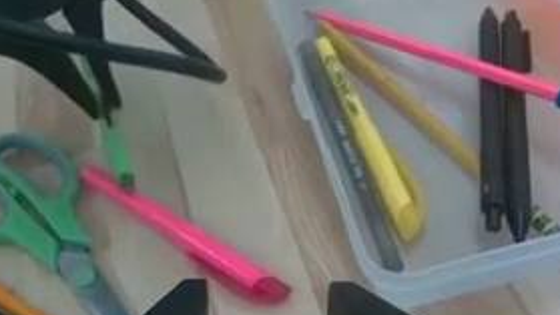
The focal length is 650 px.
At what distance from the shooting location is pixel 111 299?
30.0 centimetres

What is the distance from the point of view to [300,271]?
0.980 ft

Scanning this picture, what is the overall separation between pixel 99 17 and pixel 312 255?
156 mm

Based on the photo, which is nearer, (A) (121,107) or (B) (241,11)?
(A) (121,107)

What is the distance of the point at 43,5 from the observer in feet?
0.954

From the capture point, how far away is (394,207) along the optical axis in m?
0.297

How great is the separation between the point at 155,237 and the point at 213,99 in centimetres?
9.4

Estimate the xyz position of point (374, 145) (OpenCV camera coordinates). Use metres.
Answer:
(0.044, -0.005, 0.320)

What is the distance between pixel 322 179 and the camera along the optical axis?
33.0 cm

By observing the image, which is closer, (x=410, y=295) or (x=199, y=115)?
(x=410, y=295)

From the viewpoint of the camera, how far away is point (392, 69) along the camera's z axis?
0.366 meters

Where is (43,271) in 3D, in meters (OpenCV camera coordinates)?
(-0.120, 0.058, 0.317)

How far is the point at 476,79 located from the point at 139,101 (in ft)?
0.610

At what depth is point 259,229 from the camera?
1.037ft

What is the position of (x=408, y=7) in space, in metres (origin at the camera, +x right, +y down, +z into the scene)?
(0.073, -0.086, 0.394)

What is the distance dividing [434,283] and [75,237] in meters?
0.174

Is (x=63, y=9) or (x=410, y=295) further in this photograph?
(x=63, y=9)

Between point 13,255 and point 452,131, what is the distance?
0.230m

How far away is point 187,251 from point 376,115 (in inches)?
4.73

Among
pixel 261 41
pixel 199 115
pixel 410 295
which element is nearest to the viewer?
pixel 410 295

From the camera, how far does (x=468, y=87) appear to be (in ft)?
1.144

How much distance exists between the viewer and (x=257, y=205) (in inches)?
12.79

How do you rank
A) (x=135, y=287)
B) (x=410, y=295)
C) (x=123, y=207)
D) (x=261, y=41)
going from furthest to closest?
1. (x=261, y=41)
2. (x=123, y=207)
3. (x=135, y=287)
4. (x=410, y=295)
